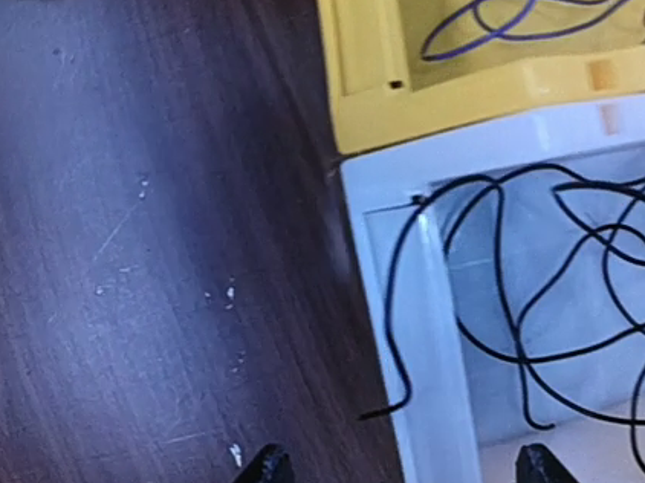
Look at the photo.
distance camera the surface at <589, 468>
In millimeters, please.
140 millimeters
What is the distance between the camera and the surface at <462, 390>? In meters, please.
0.131 meters
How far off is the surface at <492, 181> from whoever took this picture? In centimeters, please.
16.2 centimeters
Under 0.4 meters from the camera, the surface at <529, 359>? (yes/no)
yes
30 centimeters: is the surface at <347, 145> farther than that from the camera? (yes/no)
no
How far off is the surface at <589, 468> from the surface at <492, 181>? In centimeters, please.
10.1 centimeters
